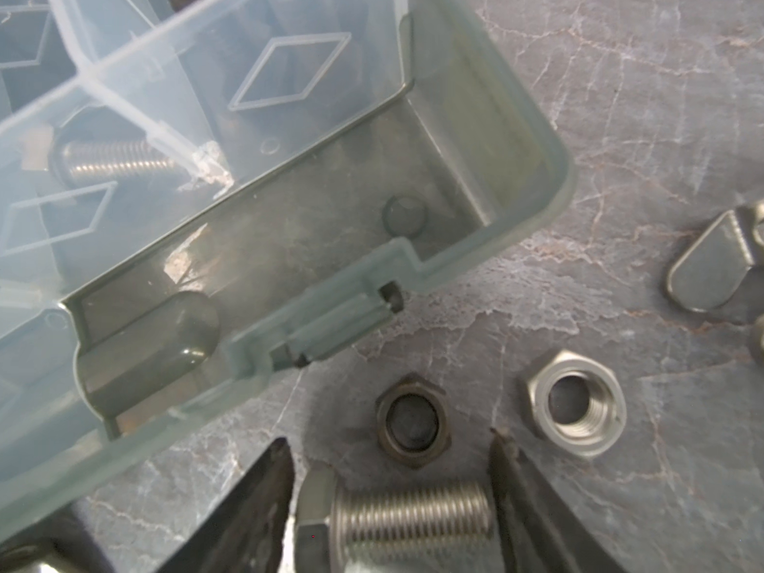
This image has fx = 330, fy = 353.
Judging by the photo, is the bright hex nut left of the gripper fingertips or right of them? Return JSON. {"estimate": "right"}
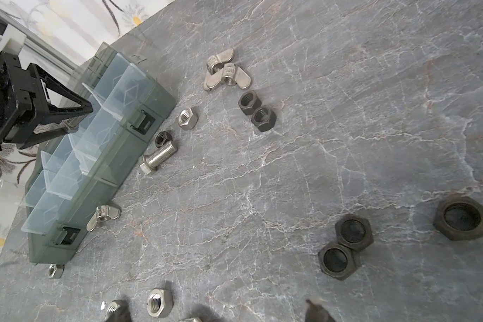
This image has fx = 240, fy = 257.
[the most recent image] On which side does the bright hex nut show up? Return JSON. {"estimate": "left"}
